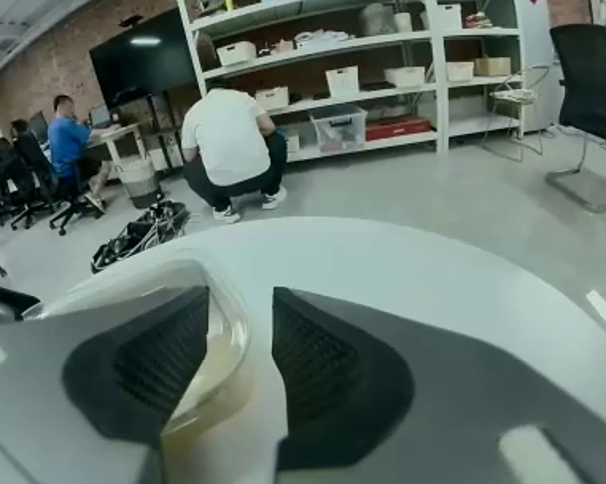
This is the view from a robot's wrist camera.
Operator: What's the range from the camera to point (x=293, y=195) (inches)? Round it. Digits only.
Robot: 75
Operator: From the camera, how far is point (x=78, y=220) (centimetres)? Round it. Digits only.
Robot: 193
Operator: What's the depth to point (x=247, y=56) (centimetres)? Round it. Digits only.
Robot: 151
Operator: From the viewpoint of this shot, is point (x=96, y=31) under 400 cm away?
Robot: yes
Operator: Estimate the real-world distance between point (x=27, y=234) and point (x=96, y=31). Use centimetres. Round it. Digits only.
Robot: 280
